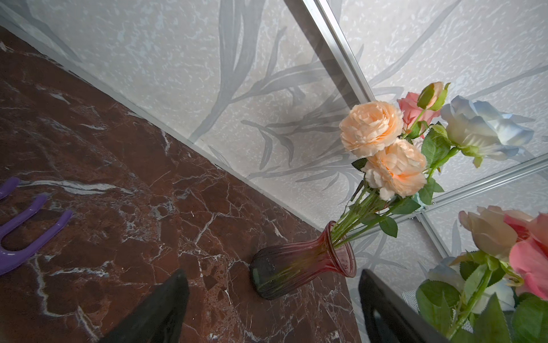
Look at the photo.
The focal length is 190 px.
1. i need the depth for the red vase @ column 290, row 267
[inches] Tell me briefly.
Maybe 15.7 inches.
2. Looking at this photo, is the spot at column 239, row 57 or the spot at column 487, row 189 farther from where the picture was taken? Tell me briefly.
The spot at column 487, row 189, by depth.
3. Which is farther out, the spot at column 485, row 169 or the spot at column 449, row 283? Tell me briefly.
Farther: the spot at column 485, row 169
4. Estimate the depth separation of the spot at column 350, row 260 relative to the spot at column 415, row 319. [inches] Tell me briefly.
Around 13.0 inches, I think.
